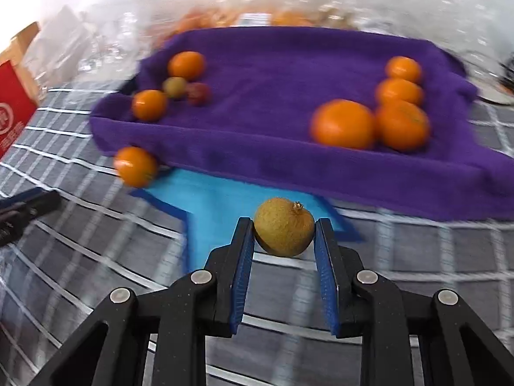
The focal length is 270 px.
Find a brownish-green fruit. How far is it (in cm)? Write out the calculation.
Pixel: (284, 228)
Opposite edges: (254, 227), (314, 227)
Size in pixels = 314 - 254 = 60 px
Physical size ~ 2.5 cm
Distance from the camera = focal length * physical size / size in pixels = 270 * 2.5 / 60 = 11.2 cm
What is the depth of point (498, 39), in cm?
34.3
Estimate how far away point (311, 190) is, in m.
0.176
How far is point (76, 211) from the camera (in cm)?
17.7
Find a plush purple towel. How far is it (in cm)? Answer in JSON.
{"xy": [267, 77], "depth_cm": 28.1}
